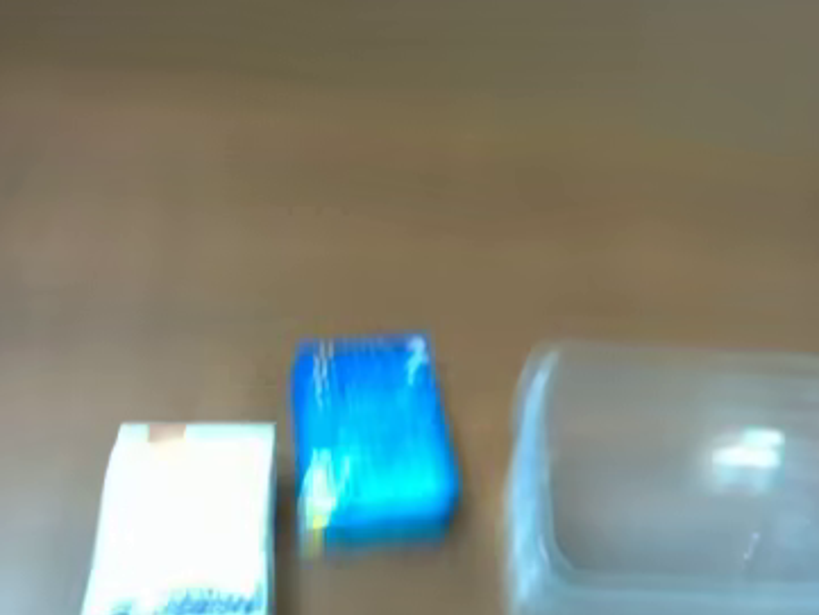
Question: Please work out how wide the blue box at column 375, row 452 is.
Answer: 0.084 m

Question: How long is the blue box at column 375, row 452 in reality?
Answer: 0.124 m

